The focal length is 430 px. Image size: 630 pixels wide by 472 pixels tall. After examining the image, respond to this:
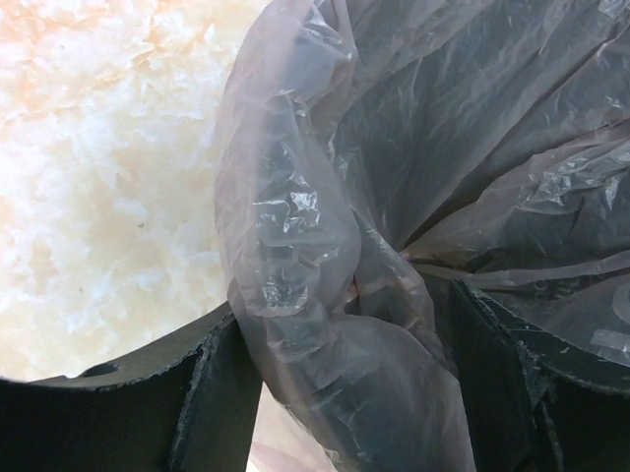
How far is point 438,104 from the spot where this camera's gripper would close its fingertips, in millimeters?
140

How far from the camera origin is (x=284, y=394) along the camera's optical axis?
9.6cm

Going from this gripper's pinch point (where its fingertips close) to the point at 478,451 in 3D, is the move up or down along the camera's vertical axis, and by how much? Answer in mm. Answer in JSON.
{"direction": "down", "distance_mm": 37}

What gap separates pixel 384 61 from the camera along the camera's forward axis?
16.4 cm

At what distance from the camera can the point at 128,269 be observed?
348 mm

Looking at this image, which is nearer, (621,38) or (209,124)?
(621,38)

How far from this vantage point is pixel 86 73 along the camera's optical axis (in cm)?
36.4

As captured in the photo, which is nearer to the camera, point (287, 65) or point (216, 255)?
point (287, 65)

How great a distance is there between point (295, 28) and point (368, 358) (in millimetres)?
84

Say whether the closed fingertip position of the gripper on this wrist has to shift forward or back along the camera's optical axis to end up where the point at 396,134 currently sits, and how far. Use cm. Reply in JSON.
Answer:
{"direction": "forward", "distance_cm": 11.2}

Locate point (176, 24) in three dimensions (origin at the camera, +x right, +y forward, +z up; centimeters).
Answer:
(-12.1, 38.7, 18.7)

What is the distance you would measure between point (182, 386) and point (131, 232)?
0.302 metres

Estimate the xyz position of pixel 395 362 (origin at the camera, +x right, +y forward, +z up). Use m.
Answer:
(0.020, 0.104, -0.031)

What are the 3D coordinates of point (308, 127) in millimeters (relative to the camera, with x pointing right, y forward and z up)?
(-1, 108, 27)

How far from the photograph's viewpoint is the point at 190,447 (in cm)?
8.1

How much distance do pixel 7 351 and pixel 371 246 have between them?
311 millimetres

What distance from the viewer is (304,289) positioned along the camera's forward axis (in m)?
0.095

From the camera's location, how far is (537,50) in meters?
0.193

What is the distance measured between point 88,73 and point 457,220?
318 millimetres

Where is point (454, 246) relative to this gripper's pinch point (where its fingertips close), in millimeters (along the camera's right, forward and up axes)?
(92, 172, 11)

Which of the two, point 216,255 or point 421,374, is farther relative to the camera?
point 216,255

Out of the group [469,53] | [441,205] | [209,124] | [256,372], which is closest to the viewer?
[256,372]

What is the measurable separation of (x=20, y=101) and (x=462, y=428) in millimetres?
387

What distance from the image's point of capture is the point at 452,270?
331mm

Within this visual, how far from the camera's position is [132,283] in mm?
347

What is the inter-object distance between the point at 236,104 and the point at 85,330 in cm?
28.9

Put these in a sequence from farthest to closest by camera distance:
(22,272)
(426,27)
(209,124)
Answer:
(209,124) → (22,272) → (426,27)
